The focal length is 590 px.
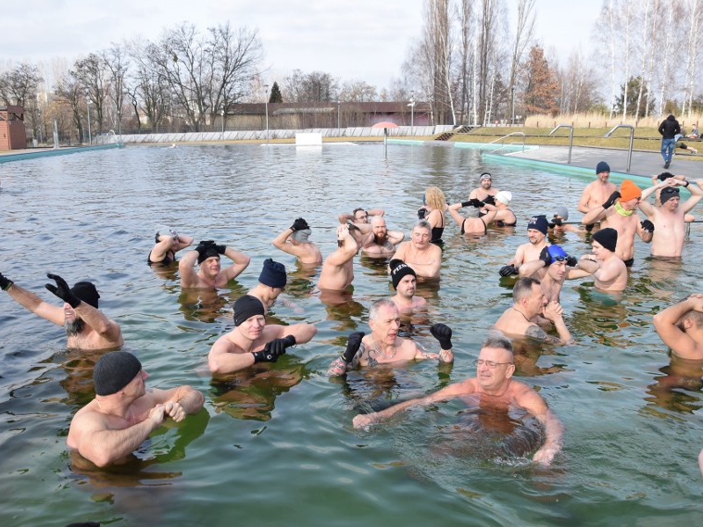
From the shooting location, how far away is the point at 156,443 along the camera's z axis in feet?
14.8

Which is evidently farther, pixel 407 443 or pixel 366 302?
pixel 366 302

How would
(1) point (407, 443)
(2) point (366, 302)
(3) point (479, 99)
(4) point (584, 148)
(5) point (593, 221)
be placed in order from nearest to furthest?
(1) point (407, 443), (2) point (366, 302), (5) point (593, 221), (4) point (584, 148), (3) point (479, 99)

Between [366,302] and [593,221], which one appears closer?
[366,302]

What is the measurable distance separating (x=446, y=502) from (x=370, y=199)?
14.0 m

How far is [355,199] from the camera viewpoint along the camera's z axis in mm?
17515

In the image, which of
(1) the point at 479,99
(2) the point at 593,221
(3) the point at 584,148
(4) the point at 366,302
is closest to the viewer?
(4) the point at 366,302

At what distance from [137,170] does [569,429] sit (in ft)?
91.3

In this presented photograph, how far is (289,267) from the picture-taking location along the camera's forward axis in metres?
9.88

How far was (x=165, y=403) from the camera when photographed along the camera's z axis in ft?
14.1

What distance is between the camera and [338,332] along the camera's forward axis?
271 inches

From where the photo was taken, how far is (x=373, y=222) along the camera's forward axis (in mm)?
9725

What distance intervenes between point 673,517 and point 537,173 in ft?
69.4

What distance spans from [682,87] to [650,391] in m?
46.9

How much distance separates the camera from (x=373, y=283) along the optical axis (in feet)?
29.1

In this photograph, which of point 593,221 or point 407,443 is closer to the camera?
point 407,443

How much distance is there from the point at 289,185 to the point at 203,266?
13565 millimetres

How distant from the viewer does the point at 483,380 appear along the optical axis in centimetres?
457

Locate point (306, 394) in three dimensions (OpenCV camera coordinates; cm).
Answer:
(-41, 117, 531)

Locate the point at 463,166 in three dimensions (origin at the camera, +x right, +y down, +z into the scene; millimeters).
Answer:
(5093, -4422, 26809)

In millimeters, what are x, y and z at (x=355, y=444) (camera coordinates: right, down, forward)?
(28, 1368, 4469)

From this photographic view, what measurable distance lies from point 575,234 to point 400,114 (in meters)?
59.0

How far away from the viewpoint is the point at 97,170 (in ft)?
94.4
